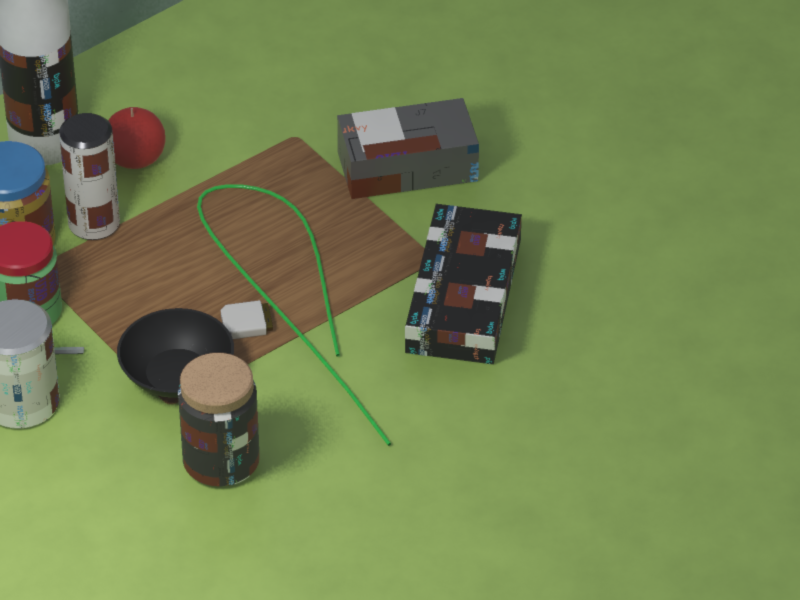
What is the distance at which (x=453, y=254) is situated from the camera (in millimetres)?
3127

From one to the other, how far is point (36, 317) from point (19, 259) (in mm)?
98

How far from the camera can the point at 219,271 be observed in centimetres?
316.2

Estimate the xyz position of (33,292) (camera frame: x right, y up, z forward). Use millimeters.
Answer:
(-359, 7, 3056)

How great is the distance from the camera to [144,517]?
2931 mm

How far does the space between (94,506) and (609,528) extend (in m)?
0.48

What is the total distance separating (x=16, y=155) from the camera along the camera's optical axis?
3129 millimetres

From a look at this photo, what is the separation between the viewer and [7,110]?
10.653ft

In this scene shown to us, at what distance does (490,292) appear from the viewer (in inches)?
121.61

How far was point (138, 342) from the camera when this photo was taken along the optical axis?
10.057 feet

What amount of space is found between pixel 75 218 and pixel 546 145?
1.668ft

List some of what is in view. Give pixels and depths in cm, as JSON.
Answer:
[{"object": "can", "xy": [89, 176], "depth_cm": 312.7}, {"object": "jar", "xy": [29, 267], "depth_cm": 303.5}]

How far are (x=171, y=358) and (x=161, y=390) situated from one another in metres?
0.08

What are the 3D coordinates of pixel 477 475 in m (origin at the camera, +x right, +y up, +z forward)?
(0.074, -0.167, 2.969)

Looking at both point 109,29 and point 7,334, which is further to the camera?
point 109,29

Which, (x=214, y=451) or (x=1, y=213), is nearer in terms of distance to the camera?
(x=214, y=451)

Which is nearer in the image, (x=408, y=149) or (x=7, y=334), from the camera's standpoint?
(x=7, y=334)

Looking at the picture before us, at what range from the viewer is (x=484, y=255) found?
312.6cm
